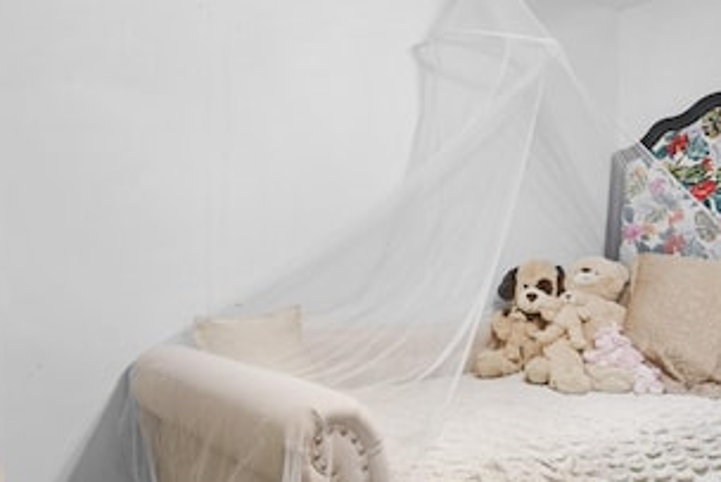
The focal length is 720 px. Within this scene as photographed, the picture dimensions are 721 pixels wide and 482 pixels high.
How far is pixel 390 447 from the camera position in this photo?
162cm

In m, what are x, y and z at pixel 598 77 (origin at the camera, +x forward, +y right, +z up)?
(3.64, 1.20, 0.82)

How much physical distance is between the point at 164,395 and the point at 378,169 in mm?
1365

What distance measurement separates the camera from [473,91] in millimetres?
2715

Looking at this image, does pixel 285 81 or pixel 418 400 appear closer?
pixel 418 400

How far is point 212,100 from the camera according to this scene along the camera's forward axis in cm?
252

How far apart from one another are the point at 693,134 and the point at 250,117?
2054 millimetres

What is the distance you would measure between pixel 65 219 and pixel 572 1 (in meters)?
2.59

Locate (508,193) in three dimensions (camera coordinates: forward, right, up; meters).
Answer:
(2.25, 0.46, 0.15)

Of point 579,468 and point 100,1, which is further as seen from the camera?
point 100,1

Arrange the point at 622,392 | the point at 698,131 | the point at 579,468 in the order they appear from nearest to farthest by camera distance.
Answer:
the point at 579,468 < the point at 622,392 < the point at 698,131

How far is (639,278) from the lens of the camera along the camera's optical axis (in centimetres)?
286

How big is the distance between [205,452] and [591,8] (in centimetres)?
295

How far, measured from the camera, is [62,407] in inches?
87.4

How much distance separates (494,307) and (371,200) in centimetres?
71

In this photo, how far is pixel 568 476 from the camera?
175cm

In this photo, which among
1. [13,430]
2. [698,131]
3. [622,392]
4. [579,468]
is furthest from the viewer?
[698,131]

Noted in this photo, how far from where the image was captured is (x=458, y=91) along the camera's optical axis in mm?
2761

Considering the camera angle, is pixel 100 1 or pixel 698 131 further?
pixel 698 131

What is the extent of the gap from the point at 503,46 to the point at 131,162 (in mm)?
1360

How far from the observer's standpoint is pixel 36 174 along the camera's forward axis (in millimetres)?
2202

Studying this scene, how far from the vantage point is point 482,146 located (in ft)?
7.94

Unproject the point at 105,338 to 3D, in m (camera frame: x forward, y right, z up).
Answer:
(2.30, -0.81, -0.31)
